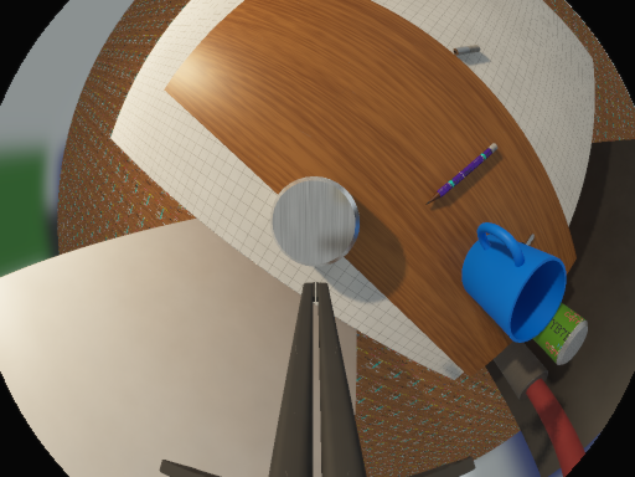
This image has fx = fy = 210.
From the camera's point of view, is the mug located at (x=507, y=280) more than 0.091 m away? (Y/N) Y
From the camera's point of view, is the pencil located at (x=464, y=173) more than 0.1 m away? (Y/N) Y
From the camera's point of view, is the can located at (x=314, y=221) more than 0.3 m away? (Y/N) N
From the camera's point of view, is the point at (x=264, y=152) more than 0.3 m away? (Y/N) N
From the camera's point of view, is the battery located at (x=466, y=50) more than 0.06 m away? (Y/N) Y
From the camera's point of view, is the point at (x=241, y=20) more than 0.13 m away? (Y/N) Y
